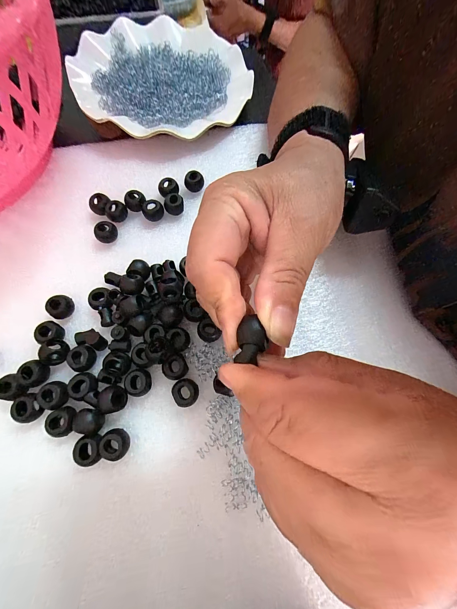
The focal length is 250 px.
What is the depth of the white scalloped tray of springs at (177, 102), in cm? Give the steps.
Opposite edges: (66, 74), (254, 79)
True span ≈ 19.9 cm
Span in pixels = √((254 - 66)² + (79 - 74)²) = 188 px
Distance from the camera = focal length × true span / span in pixels = 250 × 19.9 / 188 = 26.5 cm
